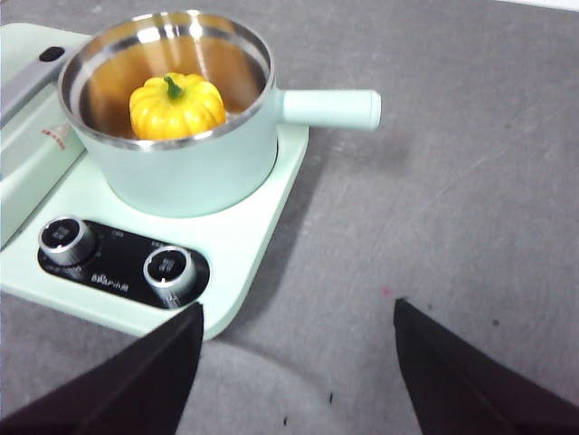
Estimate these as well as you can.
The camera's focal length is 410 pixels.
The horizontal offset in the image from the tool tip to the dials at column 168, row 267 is 9.0 cm left.
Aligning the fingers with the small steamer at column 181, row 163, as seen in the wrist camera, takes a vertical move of 0.4 cm up.
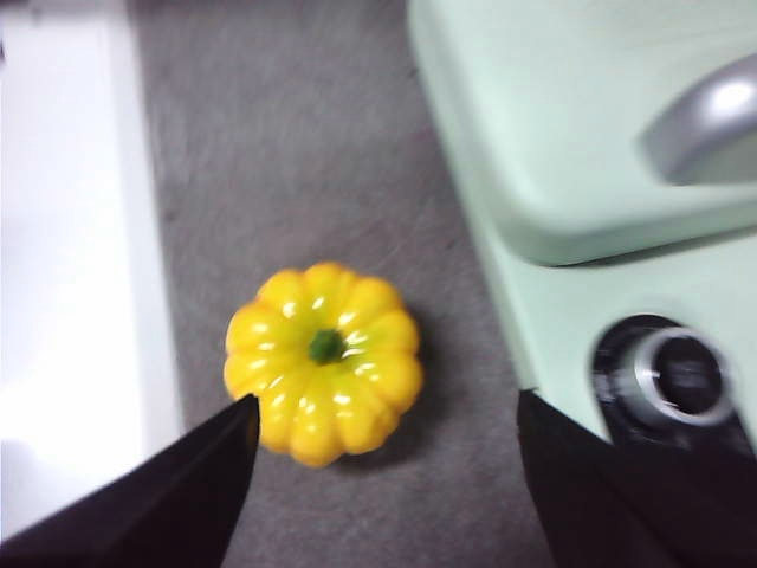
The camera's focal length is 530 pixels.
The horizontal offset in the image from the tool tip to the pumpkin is 2.5 cm left.
